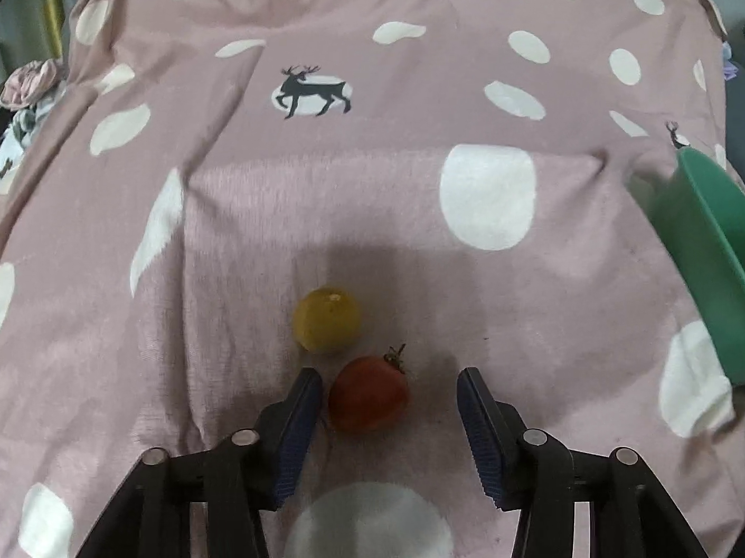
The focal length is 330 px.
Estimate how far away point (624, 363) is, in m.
0.138
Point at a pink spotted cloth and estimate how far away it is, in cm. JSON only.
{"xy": [341, 183], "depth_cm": 15.2}
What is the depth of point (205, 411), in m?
0.100
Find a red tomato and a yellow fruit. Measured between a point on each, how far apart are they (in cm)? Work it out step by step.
Red tomato: pixel (369, 393), depth ≈ 10.7 cm
Yellow fruit: pixel (327, 319), depth ≈ 12.1 cm
Offset in the image plane ≈ 2.9 cm
Depth offset = 12.1 - 10.7 = 1.4 cm
Total distance = √(offset in the image plane² + depth offset²) = √(2.9² + 1.4²) = 3.2 cm
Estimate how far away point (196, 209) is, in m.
0.127
